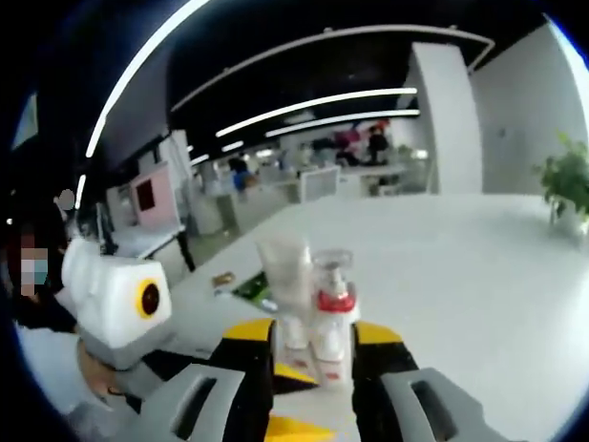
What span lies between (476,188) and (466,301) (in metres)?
2.773

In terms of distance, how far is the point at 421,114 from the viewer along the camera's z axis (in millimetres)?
2322

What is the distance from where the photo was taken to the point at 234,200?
118.62 inches

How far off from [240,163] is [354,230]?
12.111ft

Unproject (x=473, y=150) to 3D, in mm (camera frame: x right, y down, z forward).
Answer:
(2310, -974, 1759)

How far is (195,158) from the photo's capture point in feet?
14.266

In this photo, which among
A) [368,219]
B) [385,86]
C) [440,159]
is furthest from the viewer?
[385,86]

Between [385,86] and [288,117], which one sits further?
[288,117]

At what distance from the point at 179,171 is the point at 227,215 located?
4.767ft

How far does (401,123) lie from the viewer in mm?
3657

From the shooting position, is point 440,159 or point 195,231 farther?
point 195,231

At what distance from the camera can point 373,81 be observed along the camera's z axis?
3.023m

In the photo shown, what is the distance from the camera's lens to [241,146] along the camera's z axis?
4.355 metres

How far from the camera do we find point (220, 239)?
3237 millimetres

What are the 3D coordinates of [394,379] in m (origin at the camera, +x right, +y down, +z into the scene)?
(0.032, 0.053, 0.047)

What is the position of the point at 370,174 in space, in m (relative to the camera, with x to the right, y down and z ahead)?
(0.918, -0.577, 2.303)

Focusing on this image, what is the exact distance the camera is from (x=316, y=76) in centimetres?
311.7

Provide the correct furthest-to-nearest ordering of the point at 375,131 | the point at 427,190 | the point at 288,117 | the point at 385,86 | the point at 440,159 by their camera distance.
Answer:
the point at 288,117
the point at 375,131
the point at 385,86
the point at 440,159
the point at 427,190

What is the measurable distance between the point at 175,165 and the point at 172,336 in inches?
160.85

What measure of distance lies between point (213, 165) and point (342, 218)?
3.888 metres

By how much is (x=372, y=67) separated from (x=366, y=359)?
4316 mm

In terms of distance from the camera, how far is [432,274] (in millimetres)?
341

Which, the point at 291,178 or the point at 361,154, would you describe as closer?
the point at 291,178
